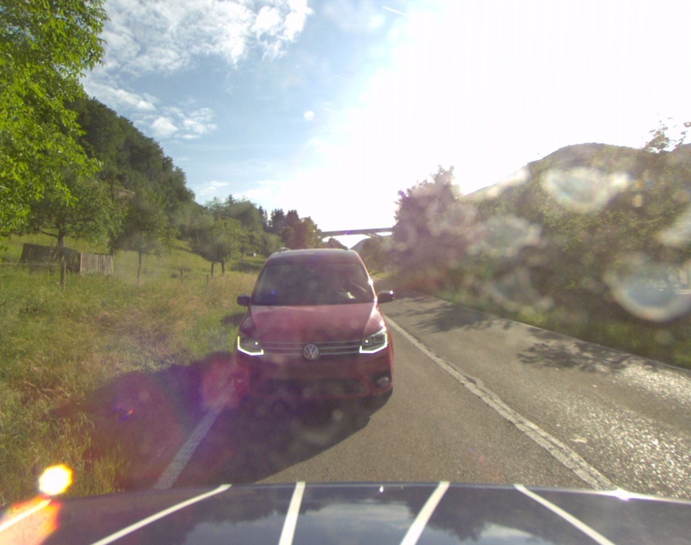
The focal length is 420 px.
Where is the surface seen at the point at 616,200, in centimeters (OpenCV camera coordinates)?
(1093, -297, 1872)

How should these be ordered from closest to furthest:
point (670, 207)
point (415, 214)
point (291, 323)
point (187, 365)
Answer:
point (291, 323) < point (187, 365) < point (670, 207) < point (415, 214)

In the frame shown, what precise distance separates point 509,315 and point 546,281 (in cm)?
409

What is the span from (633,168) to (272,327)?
18271 millimetres

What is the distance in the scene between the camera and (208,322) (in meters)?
10.1

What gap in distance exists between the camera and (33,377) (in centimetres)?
486

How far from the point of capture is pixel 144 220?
22674 mm

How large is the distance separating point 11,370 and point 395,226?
30210mm

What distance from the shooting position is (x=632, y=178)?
748 inches

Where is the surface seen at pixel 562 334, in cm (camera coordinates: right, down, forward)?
(449, 130, 953)

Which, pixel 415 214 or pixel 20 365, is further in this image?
pixel 415 214

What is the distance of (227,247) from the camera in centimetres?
3143

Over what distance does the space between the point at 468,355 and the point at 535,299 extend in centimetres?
948

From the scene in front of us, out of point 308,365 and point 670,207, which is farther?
point 670,207

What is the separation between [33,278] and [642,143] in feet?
80.5

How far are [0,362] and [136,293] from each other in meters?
6.80

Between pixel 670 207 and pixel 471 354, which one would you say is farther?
pixel 670 207

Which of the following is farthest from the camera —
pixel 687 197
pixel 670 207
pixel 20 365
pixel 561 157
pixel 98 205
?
pixel 561 157

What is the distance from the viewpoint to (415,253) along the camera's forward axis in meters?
27.4

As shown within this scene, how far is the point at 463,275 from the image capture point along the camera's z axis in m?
25.1

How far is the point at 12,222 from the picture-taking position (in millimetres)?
7279

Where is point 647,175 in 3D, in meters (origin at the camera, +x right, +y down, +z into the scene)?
(11.26, -3.70, 17.43)

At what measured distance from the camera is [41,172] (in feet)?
28.2
